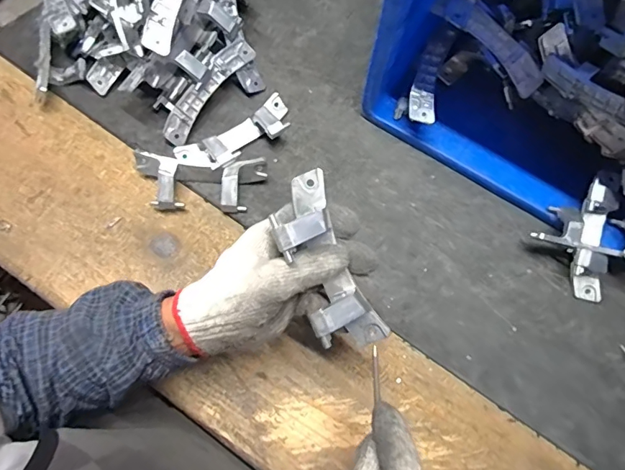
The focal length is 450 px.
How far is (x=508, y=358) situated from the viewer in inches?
19.67

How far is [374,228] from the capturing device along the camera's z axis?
0.546 m

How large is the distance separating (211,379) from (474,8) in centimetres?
50.2

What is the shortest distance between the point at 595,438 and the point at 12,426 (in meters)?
0.547

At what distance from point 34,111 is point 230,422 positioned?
45.8 cm

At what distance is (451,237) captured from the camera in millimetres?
545

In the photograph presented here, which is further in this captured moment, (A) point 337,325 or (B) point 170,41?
(B) point 170,41

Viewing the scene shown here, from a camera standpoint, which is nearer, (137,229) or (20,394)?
(20,394)

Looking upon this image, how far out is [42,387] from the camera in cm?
37.6

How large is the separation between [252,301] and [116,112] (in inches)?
14.53

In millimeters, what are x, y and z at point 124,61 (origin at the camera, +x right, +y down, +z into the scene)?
(-239, -220, 574)

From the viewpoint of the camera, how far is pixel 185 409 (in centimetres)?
47.5

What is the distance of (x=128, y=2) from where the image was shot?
1.626 ft

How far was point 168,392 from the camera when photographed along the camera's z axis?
48.0 cm

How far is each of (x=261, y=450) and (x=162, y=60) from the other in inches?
17.41

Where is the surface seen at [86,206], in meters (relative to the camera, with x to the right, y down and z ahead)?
(-0.270, -0.034, 0.542)

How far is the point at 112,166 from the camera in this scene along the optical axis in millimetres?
558

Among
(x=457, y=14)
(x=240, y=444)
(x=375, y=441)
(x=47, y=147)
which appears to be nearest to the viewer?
(x=375, y=441)

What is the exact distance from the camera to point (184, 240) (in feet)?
1.744

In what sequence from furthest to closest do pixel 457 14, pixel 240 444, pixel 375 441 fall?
pixel 457 14
pixel 240 444
pixel 375 441

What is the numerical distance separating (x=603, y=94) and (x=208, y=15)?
0.451m

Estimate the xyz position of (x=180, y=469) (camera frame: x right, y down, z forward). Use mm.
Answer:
(-109, 194, 375)

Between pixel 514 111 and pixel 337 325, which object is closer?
pixel 337 325
